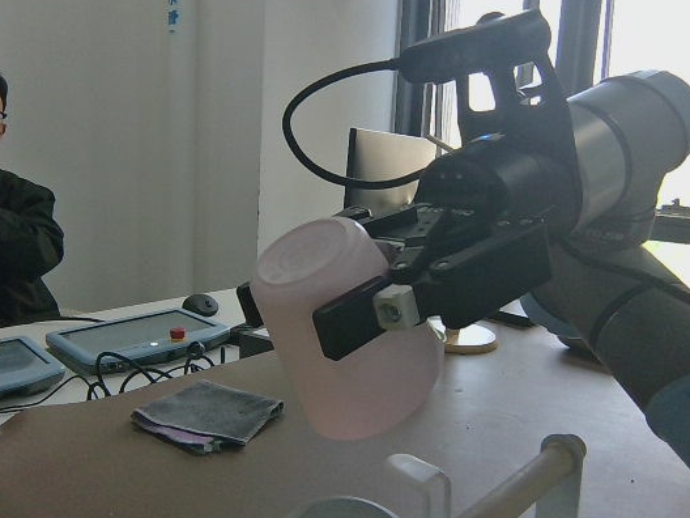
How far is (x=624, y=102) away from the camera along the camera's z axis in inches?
14.49

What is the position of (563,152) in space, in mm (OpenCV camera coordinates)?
(117, -57, 325)

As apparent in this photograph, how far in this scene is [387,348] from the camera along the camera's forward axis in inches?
10.59

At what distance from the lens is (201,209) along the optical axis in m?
2.703

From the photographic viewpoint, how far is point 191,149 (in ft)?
8.741

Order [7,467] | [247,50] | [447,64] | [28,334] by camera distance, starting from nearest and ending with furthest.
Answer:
[447,64], [7,467], [28,334], [247,50]

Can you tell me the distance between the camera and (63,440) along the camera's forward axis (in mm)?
609

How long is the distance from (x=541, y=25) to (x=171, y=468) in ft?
1.595

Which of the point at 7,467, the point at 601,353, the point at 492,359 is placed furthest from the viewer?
the point at 492,359

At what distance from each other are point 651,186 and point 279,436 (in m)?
0.442

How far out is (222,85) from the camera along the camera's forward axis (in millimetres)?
2550

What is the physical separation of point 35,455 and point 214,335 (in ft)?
2.083

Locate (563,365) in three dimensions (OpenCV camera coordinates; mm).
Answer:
(334, 163, 931)

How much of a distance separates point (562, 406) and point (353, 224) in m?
0.609

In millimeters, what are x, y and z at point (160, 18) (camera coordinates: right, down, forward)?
(-787, -1021, 2581)

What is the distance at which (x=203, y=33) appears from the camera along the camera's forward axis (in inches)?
100.46

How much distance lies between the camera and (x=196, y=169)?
2.676 meters

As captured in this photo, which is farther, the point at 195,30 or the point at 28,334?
the point at 195,30

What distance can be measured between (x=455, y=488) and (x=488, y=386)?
0.280 meters

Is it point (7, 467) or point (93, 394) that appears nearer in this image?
point (7, 467)

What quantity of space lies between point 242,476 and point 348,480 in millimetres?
98

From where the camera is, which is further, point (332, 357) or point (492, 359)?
point (492, 359)

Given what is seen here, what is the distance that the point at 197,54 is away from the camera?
8.459 feet
